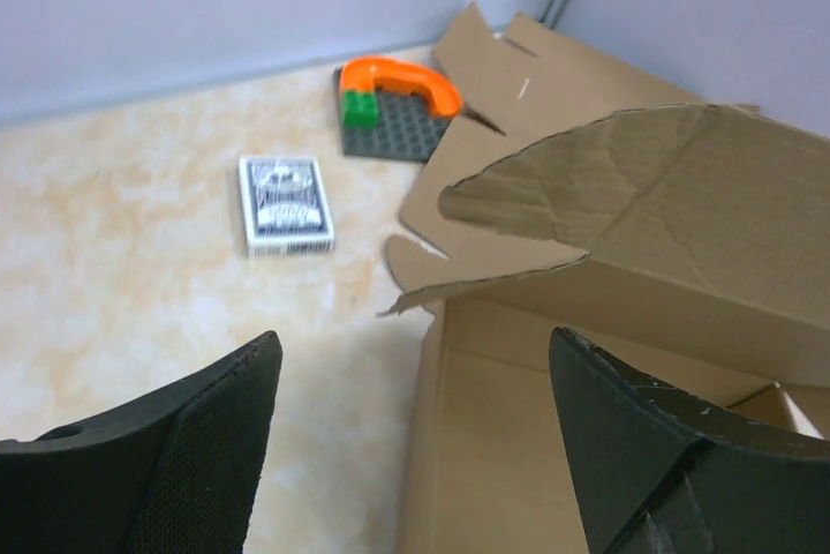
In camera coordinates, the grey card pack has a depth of forty centimetres.
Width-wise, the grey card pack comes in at six centimetres.
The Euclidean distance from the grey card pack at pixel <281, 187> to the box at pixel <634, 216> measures thirty-two centimetres.
